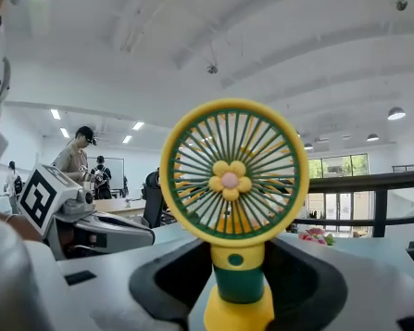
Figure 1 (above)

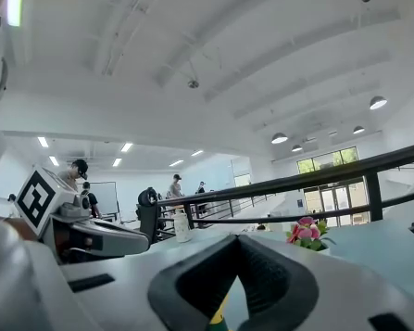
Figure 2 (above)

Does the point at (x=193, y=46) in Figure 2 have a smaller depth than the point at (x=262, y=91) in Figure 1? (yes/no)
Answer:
Yes
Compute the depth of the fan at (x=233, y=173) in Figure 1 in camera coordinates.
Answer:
0.08 m
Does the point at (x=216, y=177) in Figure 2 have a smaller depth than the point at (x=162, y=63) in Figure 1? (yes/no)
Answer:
No
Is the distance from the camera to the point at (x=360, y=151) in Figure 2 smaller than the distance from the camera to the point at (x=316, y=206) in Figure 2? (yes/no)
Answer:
Yes
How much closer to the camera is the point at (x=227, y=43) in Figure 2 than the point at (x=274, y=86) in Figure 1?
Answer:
1.14 m
